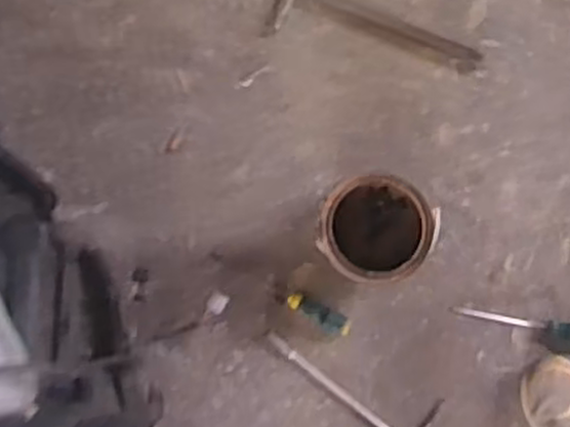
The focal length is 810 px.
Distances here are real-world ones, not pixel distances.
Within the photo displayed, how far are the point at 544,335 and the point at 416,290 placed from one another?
219 mm

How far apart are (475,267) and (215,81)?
503mm

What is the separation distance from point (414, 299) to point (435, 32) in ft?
1.38

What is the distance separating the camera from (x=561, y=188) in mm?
1227

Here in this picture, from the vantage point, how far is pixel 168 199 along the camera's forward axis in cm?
130.9

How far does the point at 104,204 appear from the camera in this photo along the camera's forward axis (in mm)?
1327

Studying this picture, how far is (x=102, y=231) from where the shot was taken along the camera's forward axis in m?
1.33

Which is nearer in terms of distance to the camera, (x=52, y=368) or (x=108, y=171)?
(x=52, y=368)

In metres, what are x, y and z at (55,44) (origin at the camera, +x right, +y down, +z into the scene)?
(-0.356, -0.265, 1.329)

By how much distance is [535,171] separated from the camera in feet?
4.05

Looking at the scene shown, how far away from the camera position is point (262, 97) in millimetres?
1291

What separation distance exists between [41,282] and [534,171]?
75.1cm

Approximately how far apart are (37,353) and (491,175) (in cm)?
72.0

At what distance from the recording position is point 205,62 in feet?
4.26

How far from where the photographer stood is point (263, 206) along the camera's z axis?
1.29 meters

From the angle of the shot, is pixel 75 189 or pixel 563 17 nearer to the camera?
pixel 563 17

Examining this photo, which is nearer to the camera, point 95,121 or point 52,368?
point 52,368

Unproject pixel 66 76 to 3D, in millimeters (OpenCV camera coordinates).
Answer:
(-341, -216, 1329)

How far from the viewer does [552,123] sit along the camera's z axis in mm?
1220

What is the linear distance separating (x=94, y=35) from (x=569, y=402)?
0.93 meters

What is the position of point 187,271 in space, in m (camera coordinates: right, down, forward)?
(-0.154, 0.093, 1.313)
